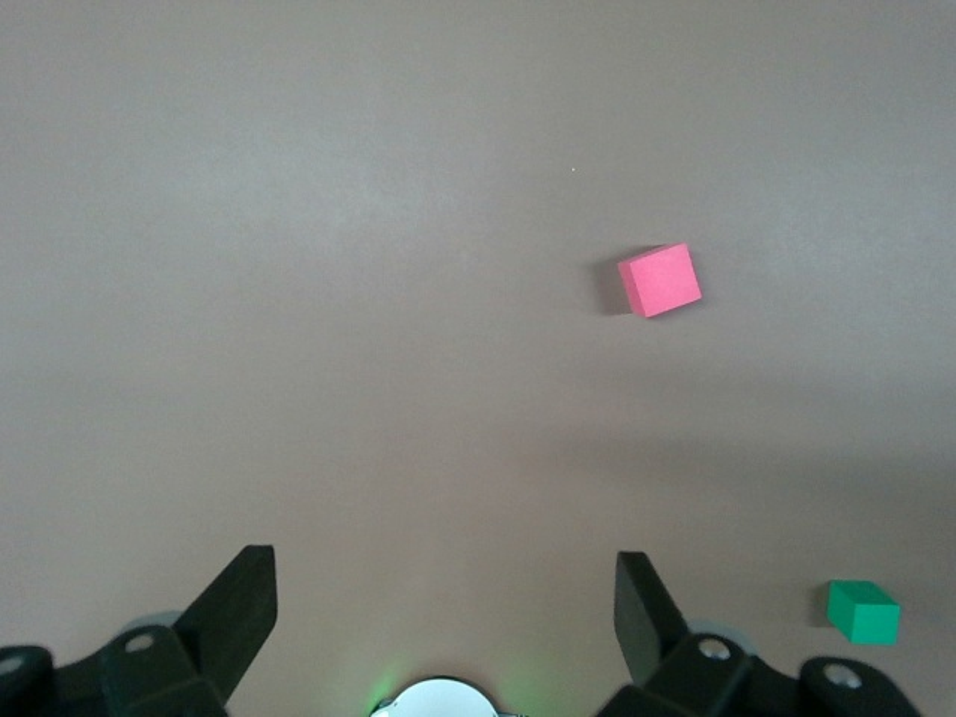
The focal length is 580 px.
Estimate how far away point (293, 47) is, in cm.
61.3
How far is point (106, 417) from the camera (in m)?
0.689
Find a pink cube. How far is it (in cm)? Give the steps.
Pixel: (659, 277)
Edges: (651, 251), (669, 309)
Span in pixels = sqrt((669 - 651)^2 + (309 - 251)^2) = 61 px
Actual span ≈ 6.2 cm
Distance = focal length * actual span / span in pixels = 580 * 6.2 / 61 = 59.0 cm
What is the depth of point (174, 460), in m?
0.695
